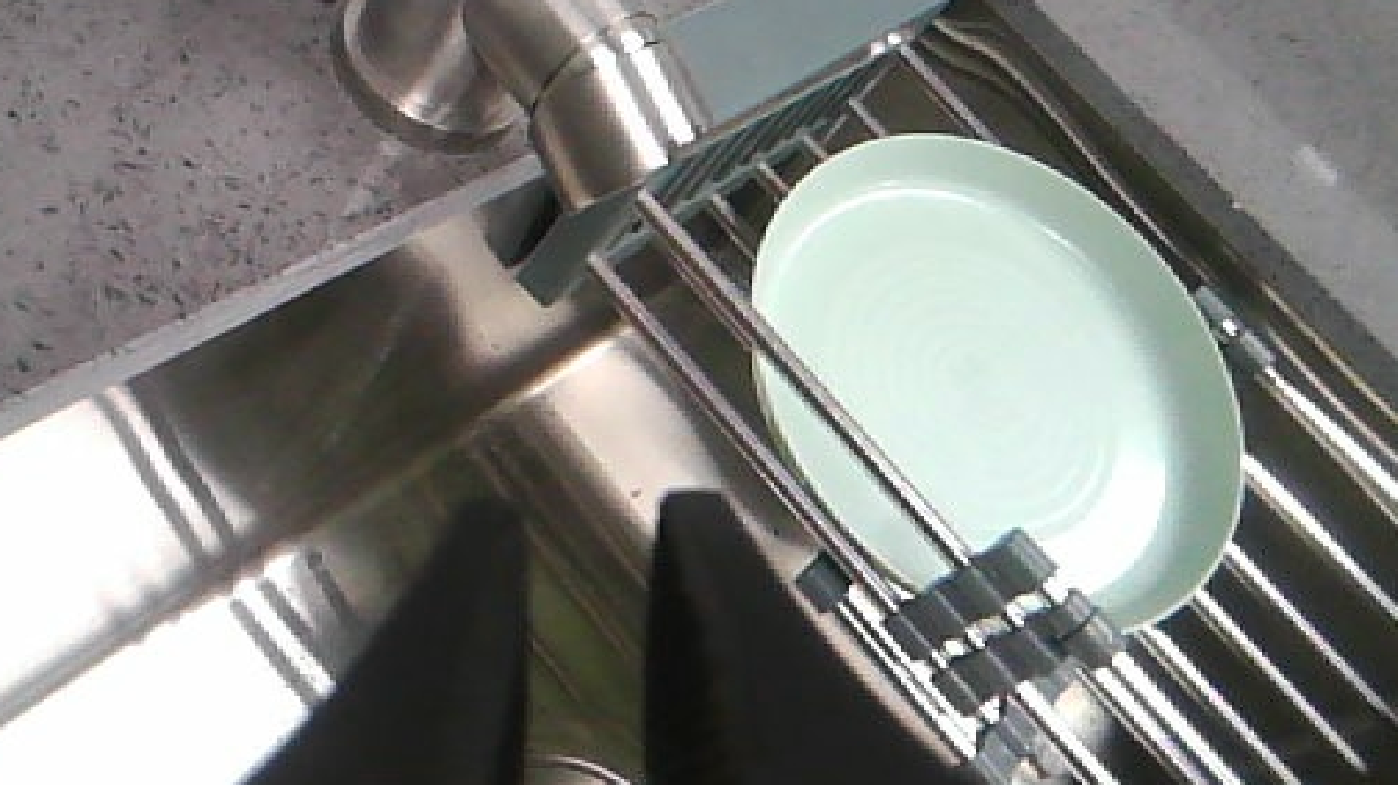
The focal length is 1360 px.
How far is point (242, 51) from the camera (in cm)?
33.8
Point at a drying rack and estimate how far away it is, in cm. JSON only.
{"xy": [986, 650], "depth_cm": 39.6}
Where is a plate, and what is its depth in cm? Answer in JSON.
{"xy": [997, 328], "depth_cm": 49.3}
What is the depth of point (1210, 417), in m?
0.483
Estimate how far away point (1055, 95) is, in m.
0.565
